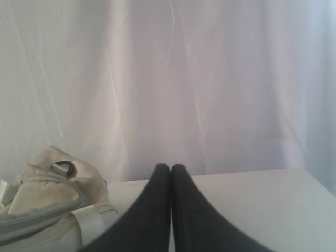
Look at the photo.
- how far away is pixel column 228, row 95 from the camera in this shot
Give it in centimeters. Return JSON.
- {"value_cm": 77.5}
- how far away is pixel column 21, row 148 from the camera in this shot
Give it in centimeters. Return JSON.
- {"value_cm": 90.8}
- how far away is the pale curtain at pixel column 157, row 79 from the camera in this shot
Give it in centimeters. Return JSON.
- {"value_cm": 79.0}
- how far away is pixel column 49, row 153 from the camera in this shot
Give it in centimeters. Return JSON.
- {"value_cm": 56.0}
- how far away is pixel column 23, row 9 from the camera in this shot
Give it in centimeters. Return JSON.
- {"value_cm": 82.6}
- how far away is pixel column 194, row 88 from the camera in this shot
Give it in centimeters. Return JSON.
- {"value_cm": 78.3}
